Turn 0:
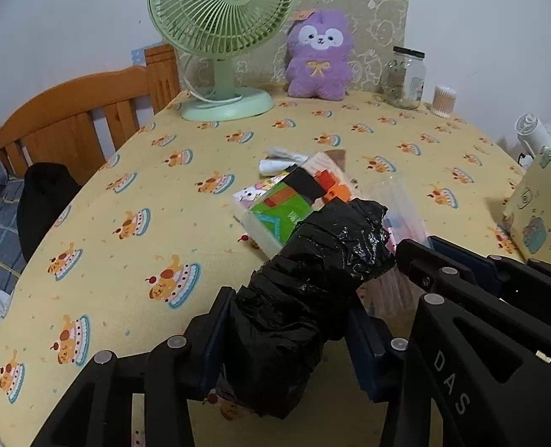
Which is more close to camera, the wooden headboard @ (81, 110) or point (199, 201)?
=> Point (199, 201).
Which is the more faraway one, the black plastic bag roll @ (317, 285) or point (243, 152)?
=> Point (243, 152).
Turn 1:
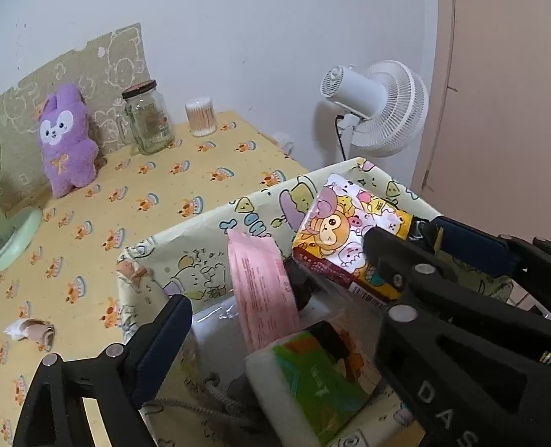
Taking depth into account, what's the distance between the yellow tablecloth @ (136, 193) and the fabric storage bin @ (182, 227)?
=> About 27.8 cm.
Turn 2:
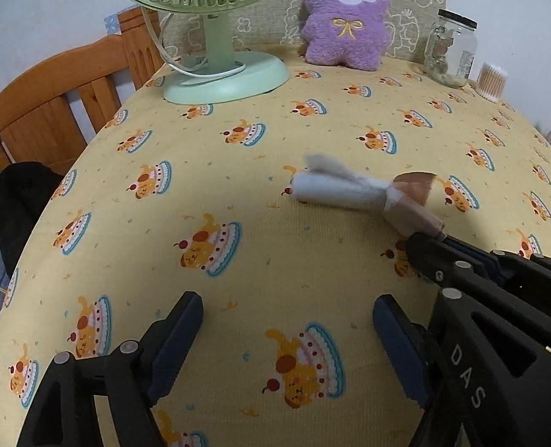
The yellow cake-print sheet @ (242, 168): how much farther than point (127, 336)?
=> About 7.6 cm.
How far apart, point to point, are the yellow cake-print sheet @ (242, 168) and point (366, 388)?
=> About 16.0 cm.
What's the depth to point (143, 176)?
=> About 18.6 cm.
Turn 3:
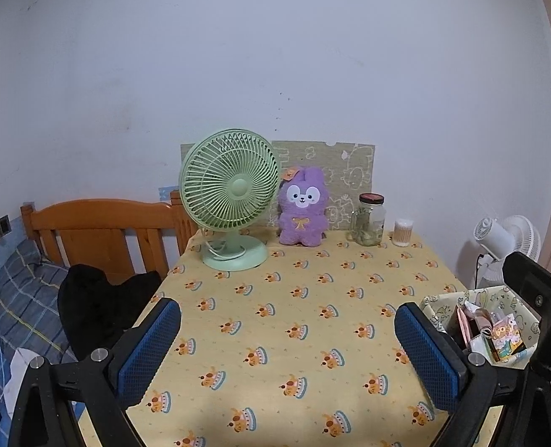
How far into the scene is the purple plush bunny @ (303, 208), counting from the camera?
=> About 70.0 cm.
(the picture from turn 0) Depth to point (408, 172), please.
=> About 26.5 cm.
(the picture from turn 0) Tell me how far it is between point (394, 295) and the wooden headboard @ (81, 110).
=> About 83.9 cm.
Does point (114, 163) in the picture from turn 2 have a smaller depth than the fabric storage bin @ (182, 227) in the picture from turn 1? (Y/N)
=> N.
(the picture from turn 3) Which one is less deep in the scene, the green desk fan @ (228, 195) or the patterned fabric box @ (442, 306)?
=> The patterned fabric box.
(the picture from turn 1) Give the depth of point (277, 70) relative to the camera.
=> About 60.6 cm.
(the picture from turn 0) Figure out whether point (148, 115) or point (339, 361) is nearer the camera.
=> Point (339, 361).
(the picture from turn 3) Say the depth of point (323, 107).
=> About 69.7 cm.
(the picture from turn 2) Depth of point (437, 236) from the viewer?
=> About 11.5 cm.
